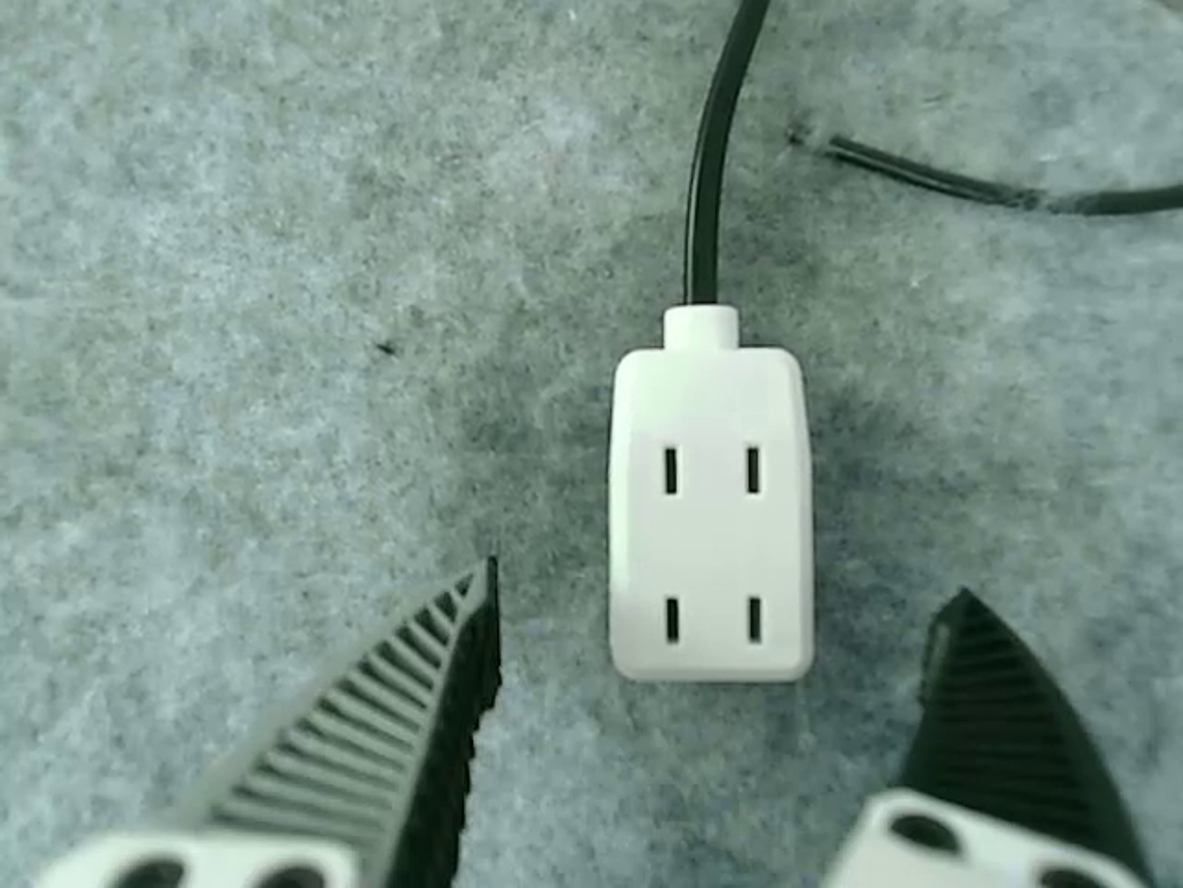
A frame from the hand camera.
How long is the white outlet block physically (inches)? Answer: 2.0 in
How much is the width of the white outlet block (inches)? Answer: 1.1 in
How far away does the white outlet block sit from the point where this was shot (inches)? Answer: 4.5 in
